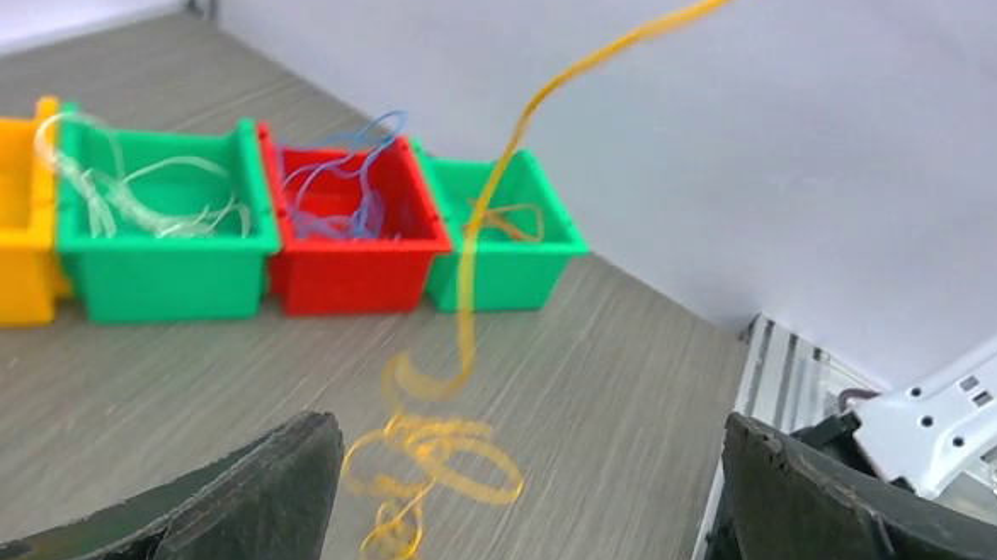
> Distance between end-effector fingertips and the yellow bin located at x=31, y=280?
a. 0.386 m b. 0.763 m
a.
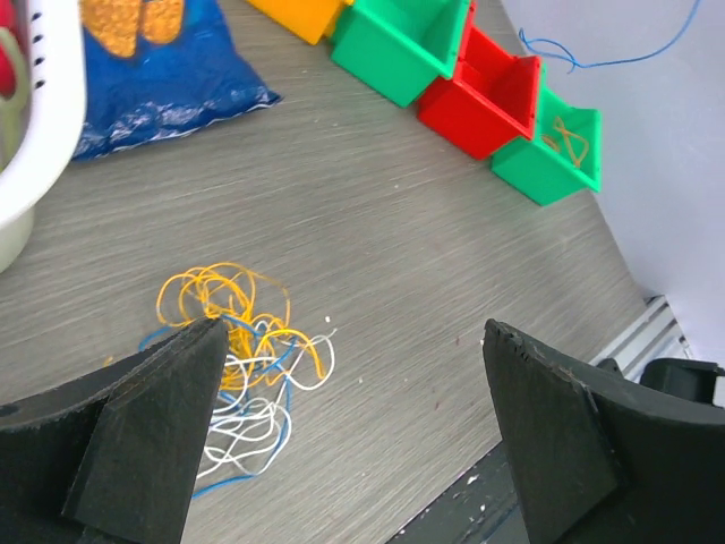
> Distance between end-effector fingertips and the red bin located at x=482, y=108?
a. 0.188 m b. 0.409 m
b.
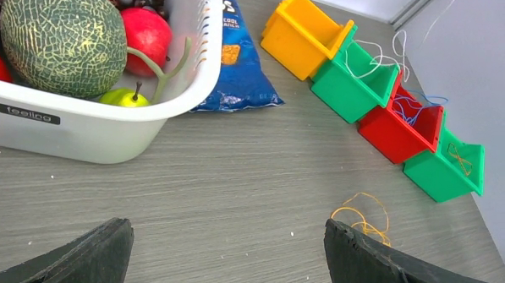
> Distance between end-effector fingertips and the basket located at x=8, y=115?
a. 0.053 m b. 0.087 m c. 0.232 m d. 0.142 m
c.
